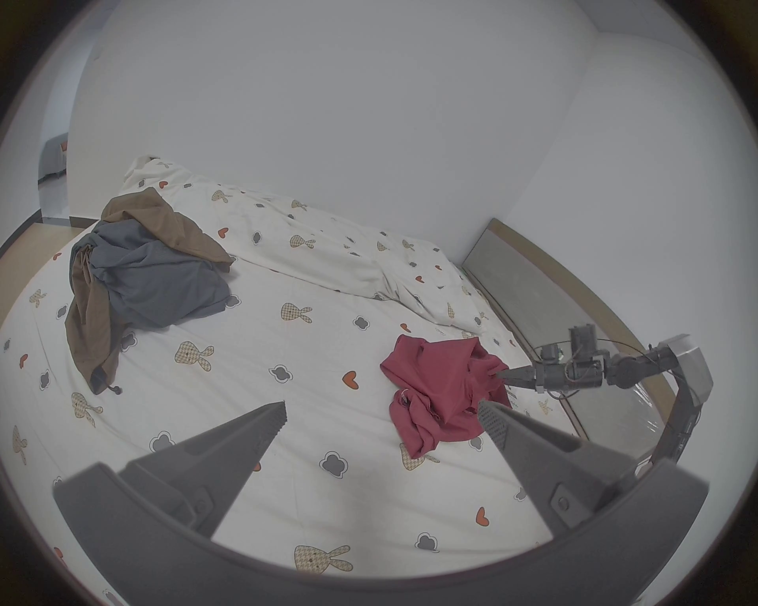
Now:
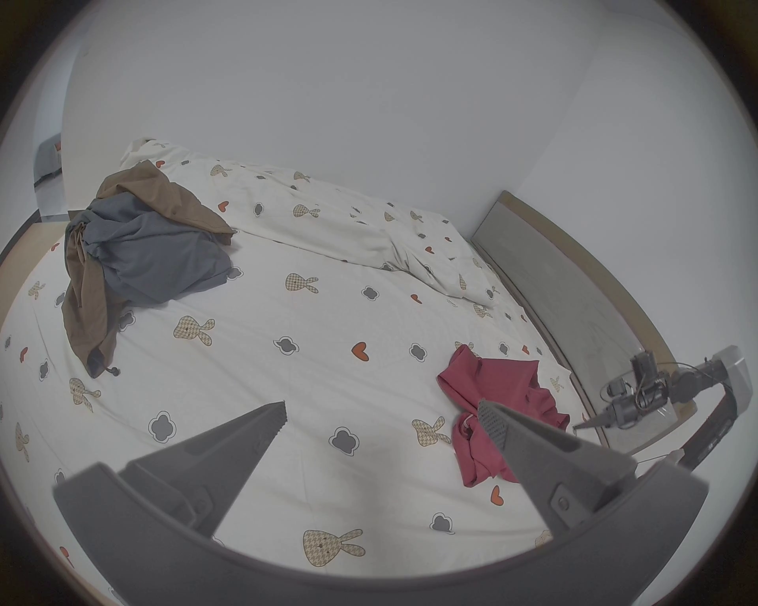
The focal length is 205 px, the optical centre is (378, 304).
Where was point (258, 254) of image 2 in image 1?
[256, 282]
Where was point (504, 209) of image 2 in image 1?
[493, 236]
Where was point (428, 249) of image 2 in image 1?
[418, 278]
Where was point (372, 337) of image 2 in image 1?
[362, 366]
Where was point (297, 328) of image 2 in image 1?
[292, 357]
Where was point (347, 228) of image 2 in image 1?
[341, 259]
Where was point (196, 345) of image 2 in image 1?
[195, 370]
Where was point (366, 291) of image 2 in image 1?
[357, 321]
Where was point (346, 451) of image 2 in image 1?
[335, 474]
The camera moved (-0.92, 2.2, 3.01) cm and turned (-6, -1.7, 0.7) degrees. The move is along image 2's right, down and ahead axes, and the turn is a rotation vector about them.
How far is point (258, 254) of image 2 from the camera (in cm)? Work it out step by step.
Match in image 1: (256, 282)
Lens distortion: too large to triangulate
Depth by eye ≈ 48.4 cm
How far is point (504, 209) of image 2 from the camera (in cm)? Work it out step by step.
Match in image 1: (493, 236)
Lens distortion: too large to triangulate
Depth by eye ≈ 106.7 cm
